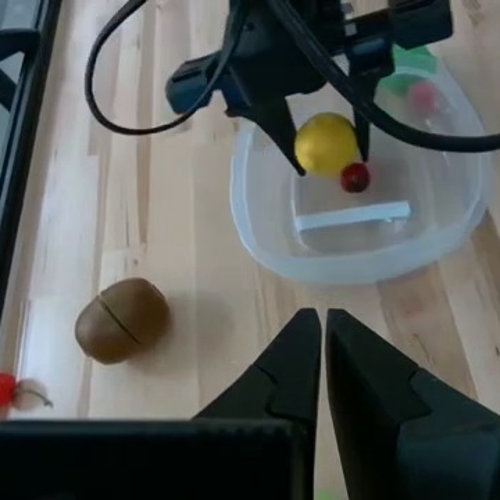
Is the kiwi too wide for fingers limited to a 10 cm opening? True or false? False
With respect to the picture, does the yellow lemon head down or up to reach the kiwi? Down
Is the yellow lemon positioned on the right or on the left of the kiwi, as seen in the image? Right
